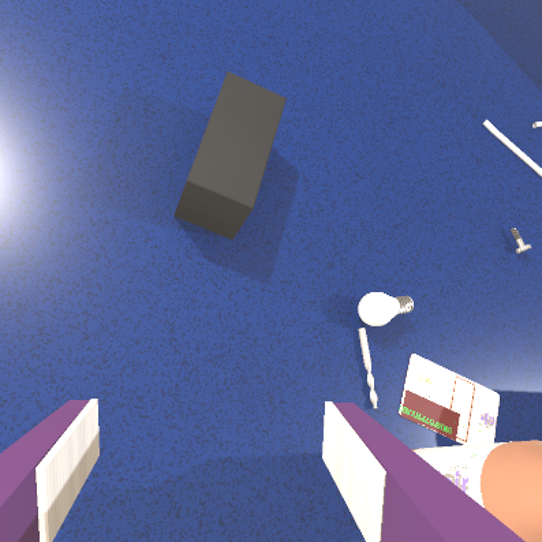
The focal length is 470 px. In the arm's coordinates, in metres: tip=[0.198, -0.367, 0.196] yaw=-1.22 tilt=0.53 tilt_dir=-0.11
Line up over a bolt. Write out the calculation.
Bolt: pixel (519, 242)
Spot straight below the gripper: (136, 453)
Offset right in the image ≈ 0.343 m
Offset up in the image ≈ 0.198 m
Image right, in the arm's axes = (cos(yaw), sin(yaw)) = (cos(-1.22), sin(-1.22)) = (0.344, -0.939)
Image up, in the arm's axes = (-sin(yaw), cos(yaw)) = (0.939, 0.344)
Move = offset right × image right + offset up × image up = 0.343 × (0.344, -0.939) + 0.198 × (0.939, 0.344) = (0.304, -0.254) m
New position = tip + move = (0.198, -0.367) + (0.304, -0.254) = (0.502, -0.621) m
Distance to move = √(0.304² + (-0.254)²) = 0.396 m
Lined up before the move (within 0.02 m)? 0.396 ≥ 0.02, so no
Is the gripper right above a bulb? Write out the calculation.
Bulb: pixel (382, 307)
Spot straight below the gripper: (136, 453)
Offset right in the image ≈ 0.176 m
Offset up in the image ≈ 0.109 m
Image right, in the arm's axes = (cos(yaw), sin(yaw)) = (cos(-1.22), sin(-1.22)) = (0.344, -0.939)
Image up, in the arm's axes = (-sin(yaw), cos(yaw)) = (0.939, 0.344)
Move = offset right × image right + offset up × image up = 0.176 × (0.344, -0.939) + 0.109 × (0.939, 0.344) = (0.163, -0.128) m
New position = tip + move = (0.198, -0.367) + (0.163, -0.128) = (0.361, -0.495) m
Distance to move = √(0.163² + (-0.128)²) = 0.207 m
Lined up (within 0.02 m)? 0.207 ≥ 0.02, so no
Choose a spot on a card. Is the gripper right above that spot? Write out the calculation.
Card: pixel (448, 403)
Spot straight below the gripper: (136, 453)
Offset right in the image ≈ 0.245 m
Offset up in the image ≈ 0.044 m
Image right, in the arm's axes = (cos(yaw), sin(yaw)) = (cos(-1.22), sin(-1.22)) = (0.344, -0.939)
Image up, in the arm's axes = (-sin(yaw), cos(yaw)) = (0.939, 0.344)
Move = offset right × image right + offset up × image up = 0.245 × (0.344, -0.939) + 0.044 × (0.939, 0.344) = (0.126, -0.215) m
New position = tip + move = (0.198, -0.367) + (0.126, -0.215) = (0.324, -0.582) m
Distance to move = √(0.126² + (-0.215)²) = 0.249 m
Lined up (within 0.02 m)? 0.249 ≥ 0.02, so no
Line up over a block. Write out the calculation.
Block: pixel (231, 157)
Spot straight below the gripper: (136, 453)
Offset right in the image ≈ 0.050 m
Offset up in the image ≈ 0.200 m
Image right, in the arm's axes = (cos(yaw), sin(yaw)) = (cos(-1.22), sin(-1.22)) = (0.344, -0.939)
Image up, in the arm's axes = (-sin(yaw), cos(yaw)) = (0.939, 0.344)
Move = offset right × image right + offset up × image up = 0.050 × (0.344, -0.939) + 0.200 × (0.939, 0.344) = (0.205, 0.022) m
New position = tip + move = (0.198, -0.367) + (0.205, 0.022) = (0.403, -0.345) m
Distance to move = √(0.205² + 0.022²) = 0.206 m
Lined up before the move (within 0.02 m)? 0.206 ≥ 0.02, so no
